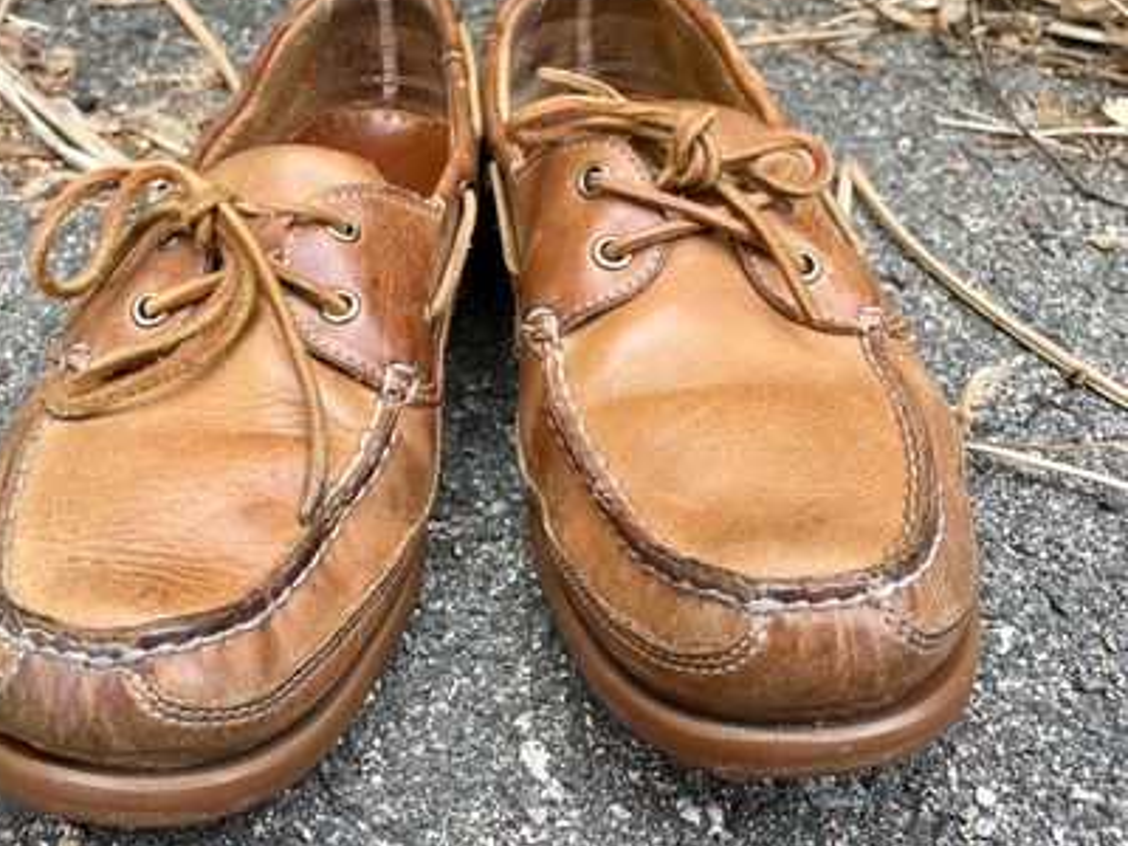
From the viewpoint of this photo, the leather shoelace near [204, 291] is 60.2cm away.
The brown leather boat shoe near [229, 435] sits 57.8cm from the camera.
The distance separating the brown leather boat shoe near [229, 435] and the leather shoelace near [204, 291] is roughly 4.3cm.
